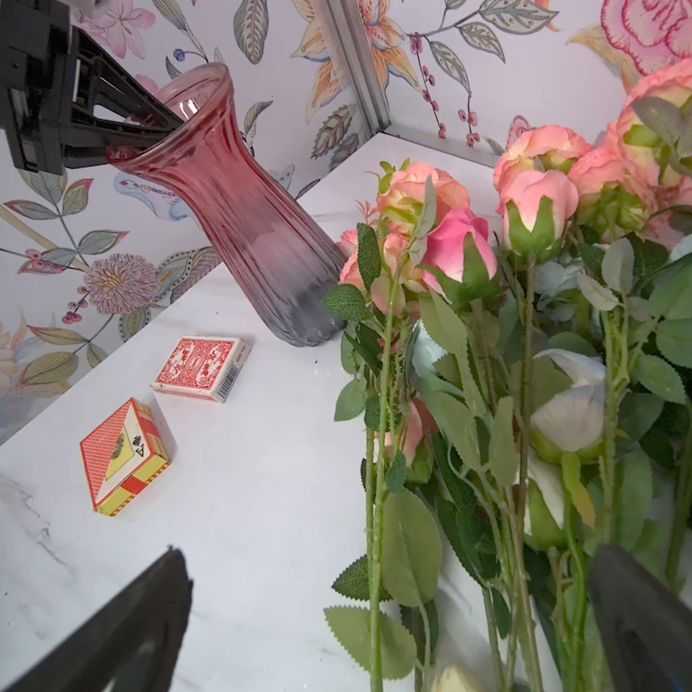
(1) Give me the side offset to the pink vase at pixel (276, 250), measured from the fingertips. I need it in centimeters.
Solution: 9.4 left
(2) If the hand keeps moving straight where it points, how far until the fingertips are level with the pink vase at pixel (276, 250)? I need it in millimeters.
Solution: 274
